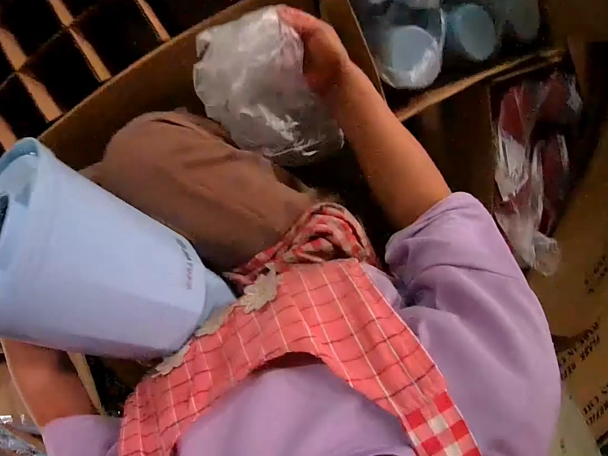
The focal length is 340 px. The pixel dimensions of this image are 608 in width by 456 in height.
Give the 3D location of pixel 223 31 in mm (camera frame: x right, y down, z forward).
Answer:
(-72, -196, 295)

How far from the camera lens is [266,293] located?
0.274 metres

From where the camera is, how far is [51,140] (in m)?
0.410

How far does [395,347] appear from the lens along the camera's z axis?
0.206 m

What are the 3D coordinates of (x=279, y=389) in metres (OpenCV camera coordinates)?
(-0.011, 0.110, 0.215)

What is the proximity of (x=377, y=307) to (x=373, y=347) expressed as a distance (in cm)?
3.2

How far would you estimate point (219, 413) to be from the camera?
0.678 feet

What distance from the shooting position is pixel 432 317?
0.722 ft

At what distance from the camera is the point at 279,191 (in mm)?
353

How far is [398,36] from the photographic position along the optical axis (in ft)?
1.392

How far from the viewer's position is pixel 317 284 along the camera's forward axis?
272 millimetres

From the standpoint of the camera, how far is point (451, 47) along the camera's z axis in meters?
0.459

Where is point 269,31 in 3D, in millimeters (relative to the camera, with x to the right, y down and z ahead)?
(-26, -195, 301)

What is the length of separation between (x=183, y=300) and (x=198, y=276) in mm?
29

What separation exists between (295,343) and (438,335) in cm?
9.4
